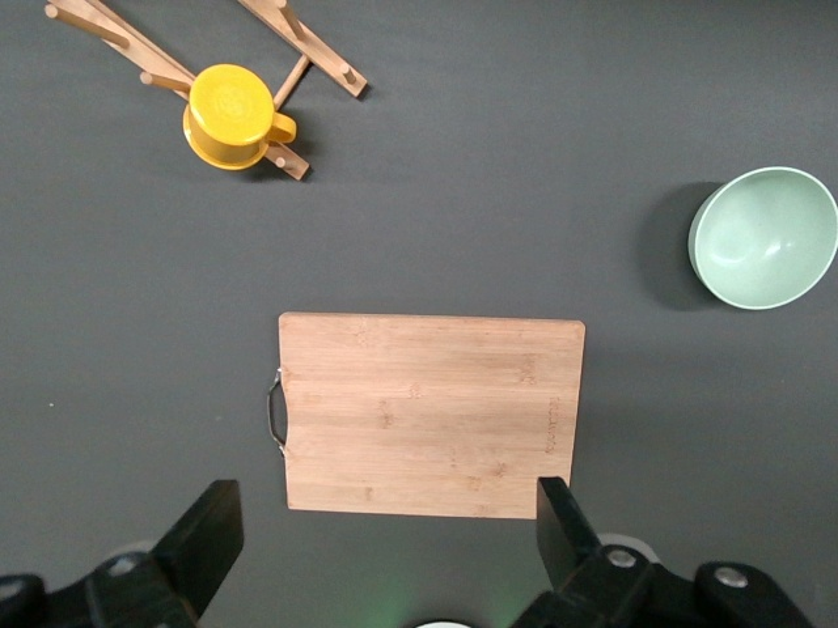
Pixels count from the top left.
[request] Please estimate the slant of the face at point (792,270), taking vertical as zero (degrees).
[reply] 34°
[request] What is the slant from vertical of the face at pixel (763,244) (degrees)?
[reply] 69°
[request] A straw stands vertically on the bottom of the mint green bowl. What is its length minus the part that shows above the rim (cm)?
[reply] 4 cm
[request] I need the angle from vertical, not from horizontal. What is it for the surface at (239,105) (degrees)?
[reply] 64°
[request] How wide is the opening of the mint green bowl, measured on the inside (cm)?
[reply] 12 cm
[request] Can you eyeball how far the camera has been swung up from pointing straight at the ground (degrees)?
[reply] 12°
